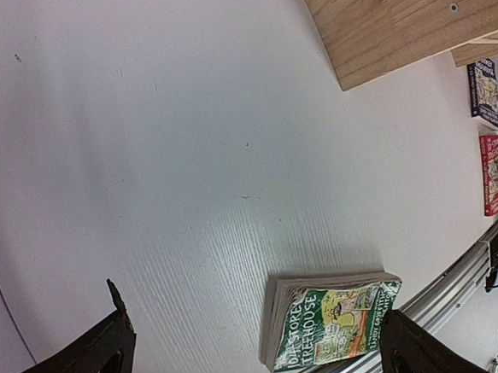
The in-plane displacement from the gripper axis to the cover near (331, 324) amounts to 9.5 cm right and 23.4 cm down.
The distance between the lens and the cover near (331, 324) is 34.8 cm.
